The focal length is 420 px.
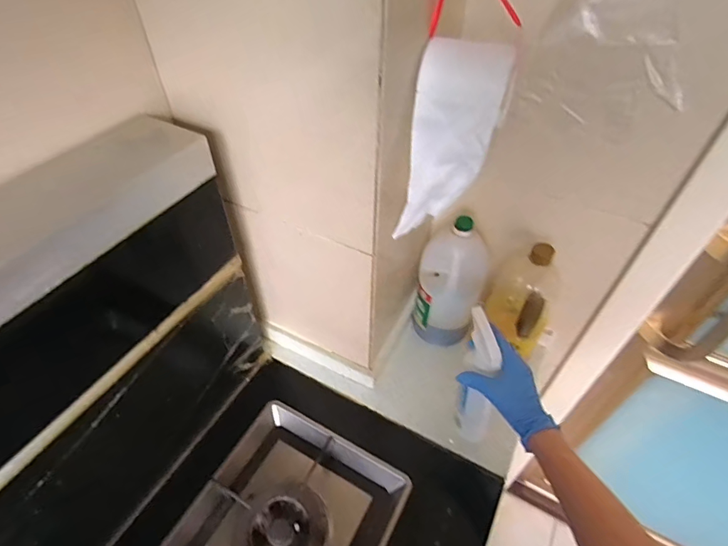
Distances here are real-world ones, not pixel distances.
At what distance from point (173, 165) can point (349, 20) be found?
0.843ft

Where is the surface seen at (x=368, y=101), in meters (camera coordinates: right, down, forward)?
(0.005, -0.174, 0.429)

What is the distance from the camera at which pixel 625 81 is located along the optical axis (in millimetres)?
535

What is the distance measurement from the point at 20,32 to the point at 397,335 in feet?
2.303

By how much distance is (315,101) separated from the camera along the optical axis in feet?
1.555

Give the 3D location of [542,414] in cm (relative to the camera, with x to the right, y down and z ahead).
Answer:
(23.7, 18.8, 56.3)

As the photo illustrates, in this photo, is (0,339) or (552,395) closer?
(0,339)

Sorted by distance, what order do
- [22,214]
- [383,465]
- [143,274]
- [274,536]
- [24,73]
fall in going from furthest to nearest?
[143,274] > [383,465] > [274,536] > [24,73] > [22,214]

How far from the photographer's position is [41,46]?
1.544 feet

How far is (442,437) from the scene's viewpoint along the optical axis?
0.747 metres

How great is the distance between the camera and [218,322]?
66.9 centimetres

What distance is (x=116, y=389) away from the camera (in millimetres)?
531

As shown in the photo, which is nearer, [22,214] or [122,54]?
[22,214]

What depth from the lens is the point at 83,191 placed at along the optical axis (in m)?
0.450

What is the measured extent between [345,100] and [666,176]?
0.484 meters

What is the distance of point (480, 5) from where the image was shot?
0.549 meters

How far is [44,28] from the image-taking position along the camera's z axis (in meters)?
0.465

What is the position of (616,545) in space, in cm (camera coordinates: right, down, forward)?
(25.7, 27.8, 43.3)

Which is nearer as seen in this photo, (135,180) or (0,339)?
(135,180)

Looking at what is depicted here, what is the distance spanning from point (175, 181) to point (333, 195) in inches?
7.45

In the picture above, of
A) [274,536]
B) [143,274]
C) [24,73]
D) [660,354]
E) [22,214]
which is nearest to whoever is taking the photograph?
[22,214]

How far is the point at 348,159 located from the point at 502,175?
375 mm

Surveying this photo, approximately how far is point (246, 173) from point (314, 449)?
49.0 cm
